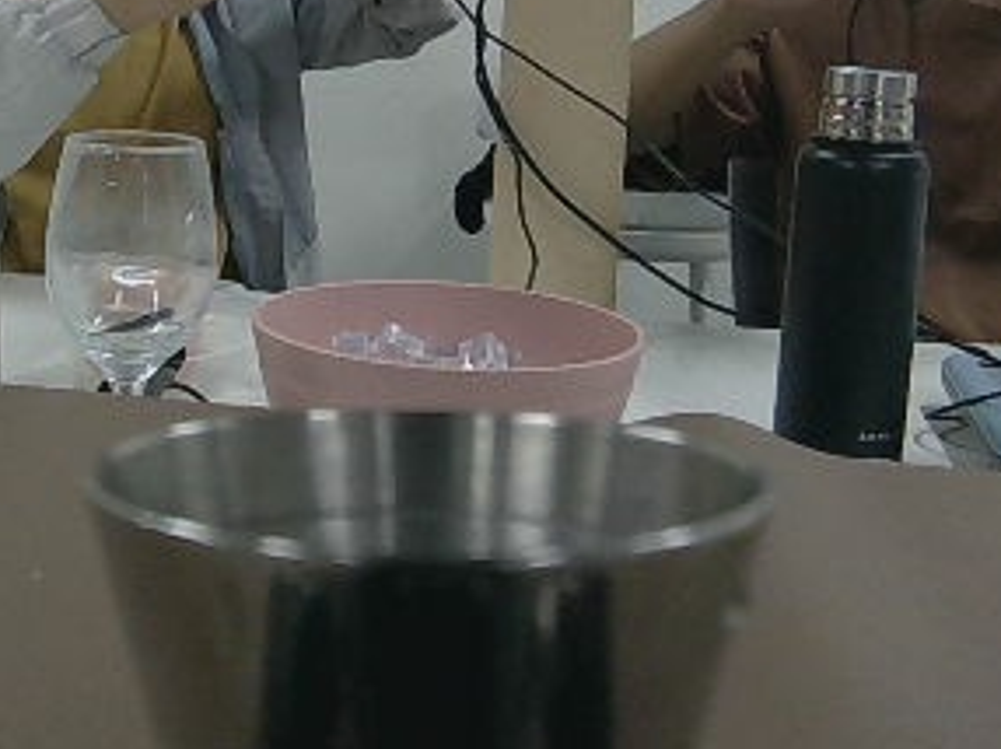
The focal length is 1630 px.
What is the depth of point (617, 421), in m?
0.766
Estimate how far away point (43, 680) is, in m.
0.394
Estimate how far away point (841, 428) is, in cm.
89.3
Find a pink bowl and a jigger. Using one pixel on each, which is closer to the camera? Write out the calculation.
Pink bowl: at (593, 369), depth ≈ 74.5 cm
Jigger: at (428, 631), depth ≈ 20.3 cm
Comparison: 20.3 < 74.5
Closer: jigger
